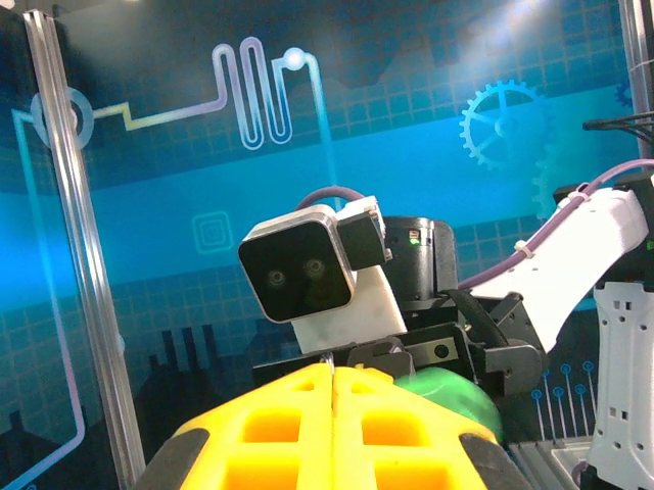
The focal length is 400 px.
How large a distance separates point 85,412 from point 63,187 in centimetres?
42.0

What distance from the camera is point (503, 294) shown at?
0.298 metres

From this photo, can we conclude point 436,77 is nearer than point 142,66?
Yes

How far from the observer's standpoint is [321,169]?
2.348ft

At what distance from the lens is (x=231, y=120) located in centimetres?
72.8

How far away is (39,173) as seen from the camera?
0.709 meters

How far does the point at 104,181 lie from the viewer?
0.768 meters

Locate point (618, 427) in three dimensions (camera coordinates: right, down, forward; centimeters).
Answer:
(28.0, 17.5, 37.8)

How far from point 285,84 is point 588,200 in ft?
1.738

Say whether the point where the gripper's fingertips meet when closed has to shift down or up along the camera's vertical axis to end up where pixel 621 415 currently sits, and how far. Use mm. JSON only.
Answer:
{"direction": "down", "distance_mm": 131}

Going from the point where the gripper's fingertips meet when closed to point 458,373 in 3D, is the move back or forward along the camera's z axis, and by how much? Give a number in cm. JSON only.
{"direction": "forward", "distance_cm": 7.4}

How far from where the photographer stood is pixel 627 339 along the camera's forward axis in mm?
375

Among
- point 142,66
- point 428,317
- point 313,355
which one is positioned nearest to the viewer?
point 313,355

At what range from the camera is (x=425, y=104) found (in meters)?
0.687

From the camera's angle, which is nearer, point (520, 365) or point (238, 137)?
point (520, 365)

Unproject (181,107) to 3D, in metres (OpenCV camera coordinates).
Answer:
(-0.271, -0.255, 0.737)

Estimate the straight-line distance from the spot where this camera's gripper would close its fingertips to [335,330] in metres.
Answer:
0.089

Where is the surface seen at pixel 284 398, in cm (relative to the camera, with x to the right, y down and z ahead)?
(-0.8, 2.9, 7.4)

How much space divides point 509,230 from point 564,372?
0.266 metres

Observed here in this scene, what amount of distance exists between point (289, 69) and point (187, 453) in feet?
2.417

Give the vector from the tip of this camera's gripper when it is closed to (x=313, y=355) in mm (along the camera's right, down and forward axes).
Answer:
(-7, 14, 80)

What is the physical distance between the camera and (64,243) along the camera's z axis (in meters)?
0.739

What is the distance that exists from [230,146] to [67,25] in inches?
15.69

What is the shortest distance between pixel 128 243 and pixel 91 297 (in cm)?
12.3

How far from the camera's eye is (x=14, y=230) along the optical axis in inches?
25.43

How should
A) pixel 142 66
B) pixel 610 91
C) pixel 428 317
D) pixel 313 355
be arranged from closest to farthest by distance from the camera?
pixel 313 355 < pixel 428 317 < pixel 610 91 < pixel 142 66

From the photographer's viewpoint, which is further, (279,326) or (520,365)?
(279,326)
